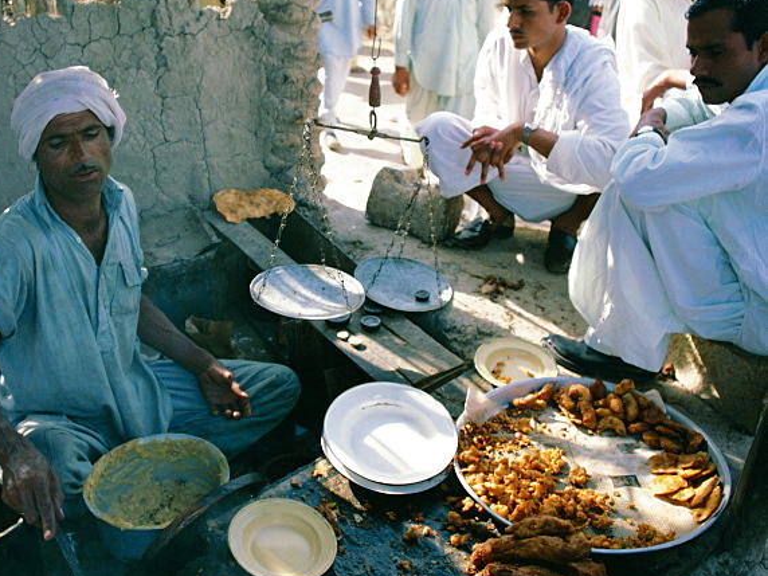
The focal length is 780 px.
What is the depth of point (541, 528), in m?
2.688
